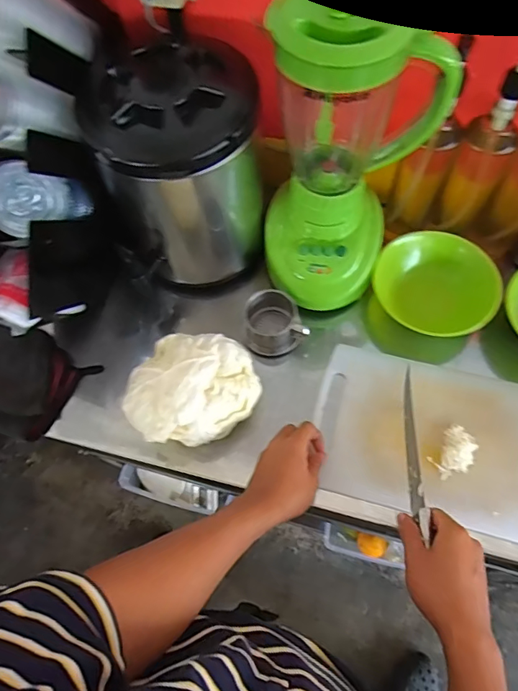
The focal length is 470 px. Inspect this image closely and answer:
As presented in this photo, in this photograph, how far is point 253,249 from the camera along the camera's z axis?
724mm

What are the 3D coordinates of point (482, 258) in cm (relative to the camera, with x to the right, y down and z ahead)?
(31.3, -12.2, 65.5)

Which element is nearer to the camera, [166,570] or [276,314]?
[166,570]

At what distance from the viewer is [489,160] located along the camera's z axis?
0.594 m

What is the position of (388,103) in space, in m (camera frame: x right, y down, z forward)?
(0.139, -0.260, 0.505)

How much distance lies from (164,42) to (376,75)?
27.0cm

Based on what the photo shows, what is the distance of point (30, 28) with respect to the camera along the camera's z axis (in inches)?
19.01

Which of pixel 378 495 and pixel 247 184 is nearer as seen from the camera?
pixel 378 495

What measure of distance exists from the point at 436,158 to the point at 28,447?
138.3 cm

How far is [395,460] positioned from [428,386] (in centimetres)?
11.6

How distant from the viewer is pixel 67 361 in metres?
0.711

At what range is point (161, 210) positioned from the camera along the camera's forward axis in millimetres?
630

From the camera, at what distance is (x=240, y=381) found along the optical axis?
608 mm

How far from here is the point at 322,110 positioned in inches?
20.97

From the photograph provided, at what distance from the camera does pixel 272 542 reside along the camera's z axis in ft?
4.299

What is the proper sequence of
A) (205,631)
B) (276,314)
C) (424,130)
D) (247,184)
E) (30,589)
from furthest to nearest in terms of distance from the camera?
(276,314) > (247,184) > (424,130) > (205,631) > (30,589)

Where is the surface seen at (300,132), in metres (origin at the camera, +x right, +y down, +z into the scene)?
(0.048, -0.247, 0.544)

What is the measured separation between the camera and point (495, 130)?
0.561 m

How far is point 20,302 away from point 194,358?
0.717 ft

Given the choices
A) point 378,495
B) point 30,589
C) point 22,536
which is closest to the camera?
point 30,589

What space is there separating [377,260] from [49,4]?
1.642ft

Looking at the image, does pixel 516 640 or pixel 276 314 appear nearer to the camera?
pixel 276 314

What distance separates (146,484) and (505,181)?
1.012m
